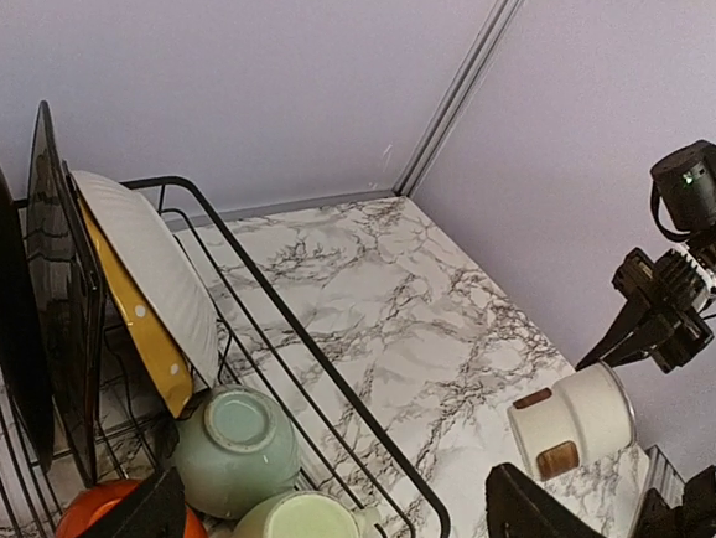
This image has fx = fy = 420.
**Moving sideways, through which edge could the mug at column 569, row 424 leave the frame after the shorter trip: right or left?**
right

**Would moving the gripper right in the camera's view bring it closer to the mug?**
yes

